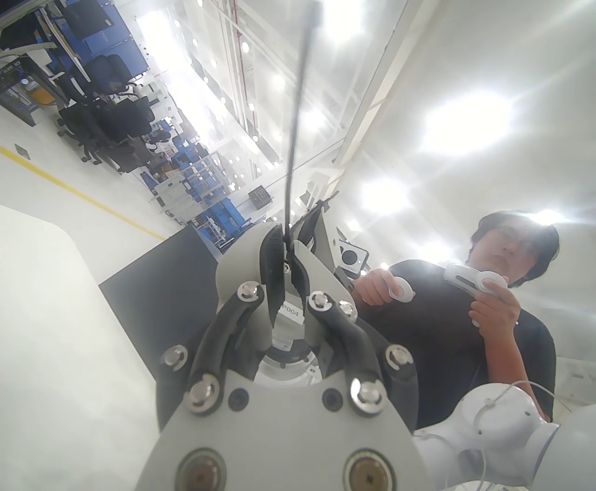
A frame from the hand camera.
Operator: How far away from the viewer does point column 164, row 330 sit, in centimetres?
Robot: 72.6
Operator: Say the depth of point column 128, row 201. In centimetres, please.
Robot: 319.3
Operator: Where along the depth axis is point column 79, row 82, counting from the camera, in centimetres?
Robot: 243.3
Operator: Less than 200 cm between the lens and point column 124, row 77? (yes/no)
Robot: No.
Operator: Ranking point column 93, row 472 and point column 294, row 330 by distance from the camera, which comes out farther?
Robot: point column 93, row 472
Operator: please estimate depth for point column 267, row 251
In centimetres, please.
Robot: 11.7
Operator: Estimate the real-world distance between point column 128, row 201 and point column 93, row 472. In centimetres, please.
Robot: 373.0
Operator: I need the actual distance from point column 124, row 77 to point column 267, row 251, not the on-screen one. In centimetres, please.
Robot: 430.8
